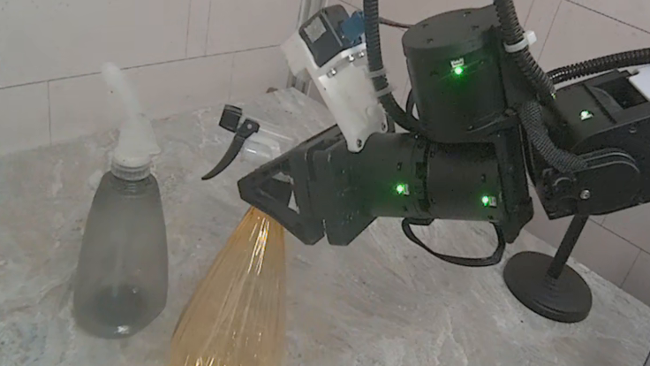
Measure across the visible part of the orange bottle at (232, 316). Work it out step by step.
Physical size: about 8.5 cm
Edge pixels: (192, 296), (284, 343)
Apparent size = sqrt((284 - 192)^2 + (343 - 296)^2) = 103 px
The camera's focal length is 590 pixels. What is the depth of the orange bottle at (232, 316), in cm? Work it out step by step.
Depth = focal length * physical size / apparent size = 590 * 8.5 / 103 = 48.7 cm
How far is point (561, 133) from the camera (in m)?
0.360
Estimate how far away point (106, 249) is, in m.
0.500
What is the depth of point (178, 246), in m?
0.632
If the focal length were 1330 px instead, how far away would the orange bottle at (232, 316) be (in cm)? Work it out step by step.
Depth = focal length * physical size / apparent size = 1330 * 8.5 / 103 = 109.8 cm
